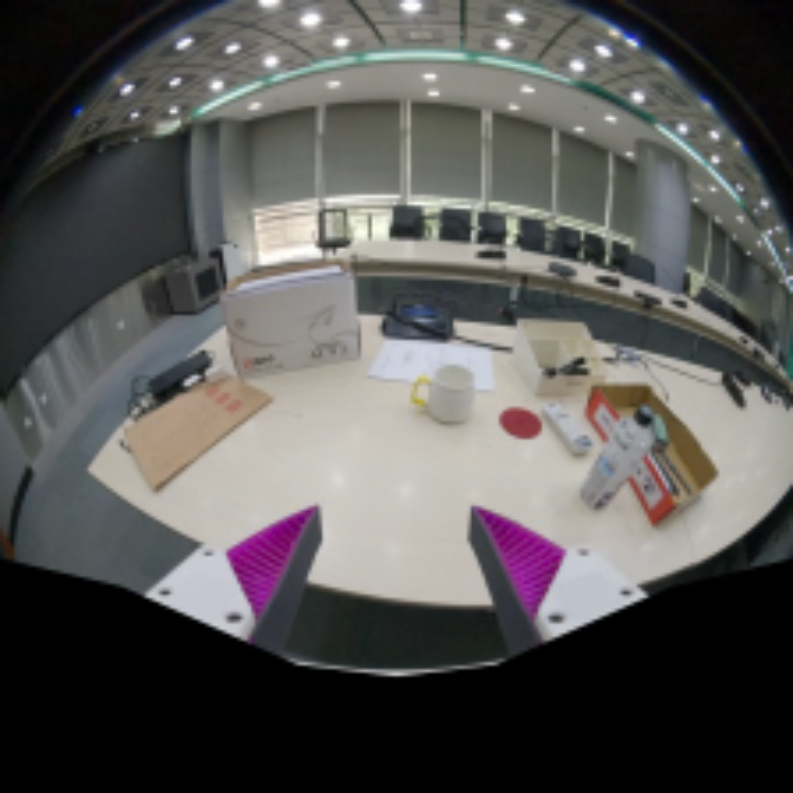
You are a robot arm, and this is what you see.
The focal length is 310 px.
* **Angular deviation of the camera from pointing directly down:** 53°
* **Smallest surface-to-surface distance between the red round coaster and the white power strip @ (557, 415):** 9 mm
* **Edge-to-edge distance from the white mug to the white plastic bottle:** 246 mm
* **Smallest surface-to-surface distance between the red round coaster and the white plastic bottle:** 154 mm
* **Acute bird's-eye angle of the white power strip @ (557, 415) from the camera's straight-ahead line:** 11°
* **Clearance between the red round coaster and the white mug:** 68 mm
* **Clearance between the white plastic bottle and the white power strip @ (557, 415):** 85 mm
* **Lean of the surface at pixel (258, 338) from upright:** 1°
